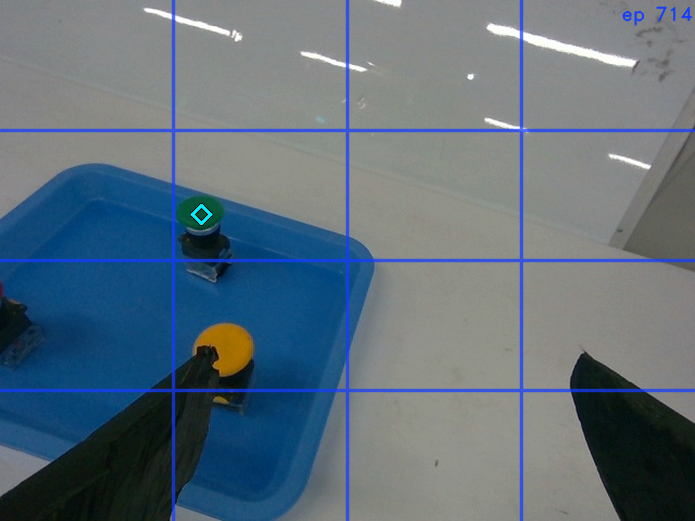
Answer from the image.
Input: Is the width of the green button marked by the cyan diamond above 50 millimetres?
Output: No.
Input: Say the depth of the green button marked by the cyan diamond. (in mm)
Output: 352 millimetres.
